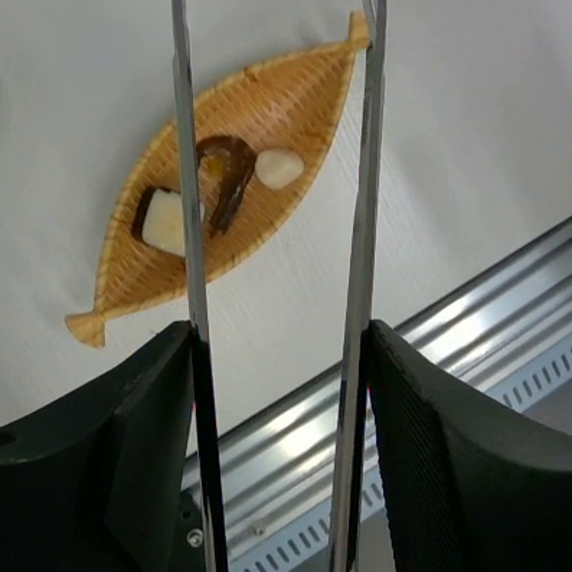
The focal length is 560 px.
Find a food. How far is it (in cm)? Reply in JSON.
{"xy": [277, 166], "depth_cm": 40.7}
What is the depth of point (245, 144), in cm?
41.8
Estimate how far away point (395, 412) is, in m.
0.108
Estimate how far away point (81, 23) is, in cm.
39.3
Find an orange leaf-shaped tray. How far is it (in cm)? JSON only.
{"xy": [284, 101], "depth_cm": 41.7}
